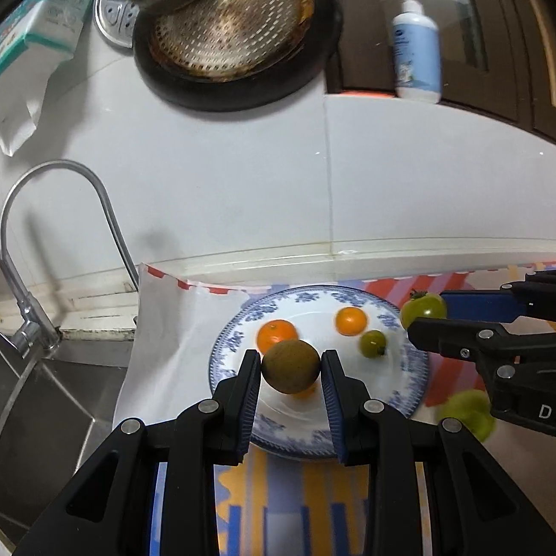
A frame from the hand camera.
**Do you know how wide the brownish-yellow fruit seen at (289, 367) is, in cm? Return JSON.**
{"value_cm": 2.5}

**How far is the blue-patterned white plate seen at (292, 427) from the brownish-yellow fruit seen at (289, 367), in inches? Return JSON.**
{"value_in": 4.5}

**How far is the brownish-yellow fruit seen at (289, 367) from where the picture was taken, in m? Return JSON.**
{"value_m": 0.110}

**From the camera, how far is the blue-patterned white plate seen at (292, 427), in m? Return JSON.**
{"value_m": 0.193}

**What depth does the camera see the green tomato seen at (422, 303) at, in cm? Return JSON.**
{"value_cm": 14.0}

